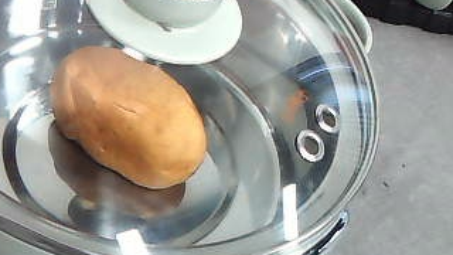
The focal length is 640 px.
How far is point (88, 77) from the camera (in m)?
0.341
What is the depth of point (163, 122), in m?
0.346
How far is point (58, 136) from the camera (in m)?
0.376
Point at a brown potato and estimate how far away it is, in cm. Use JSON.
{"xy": [135, 121], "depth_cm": 34.1}
